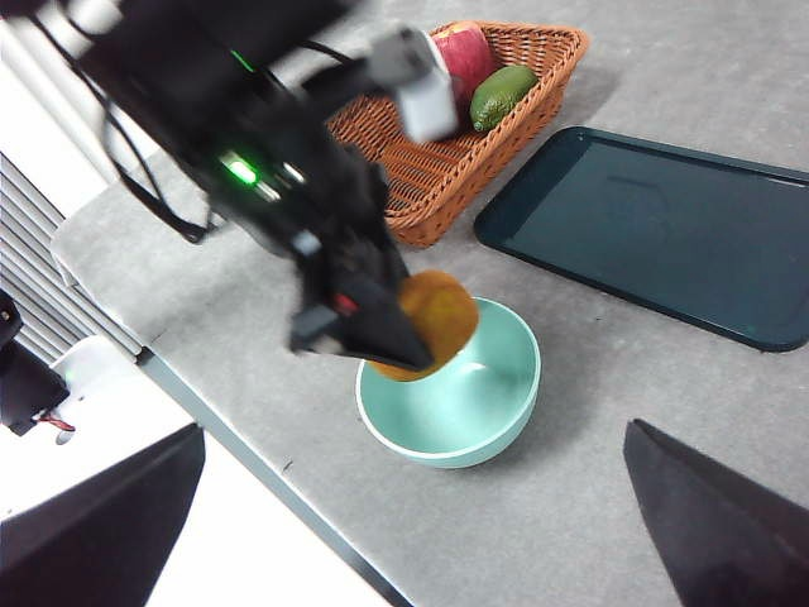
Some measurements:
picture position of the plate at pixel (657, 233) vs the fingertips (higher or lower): Higher.
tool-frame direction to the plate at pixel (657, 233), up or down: Down.
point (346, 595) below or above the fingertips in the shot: Below.
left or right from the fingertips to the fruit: Right.
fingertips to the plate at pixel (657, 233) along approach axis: 331 mm.
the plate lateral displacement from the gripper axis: 189 mm to the right.
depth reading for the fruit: 312 mm.
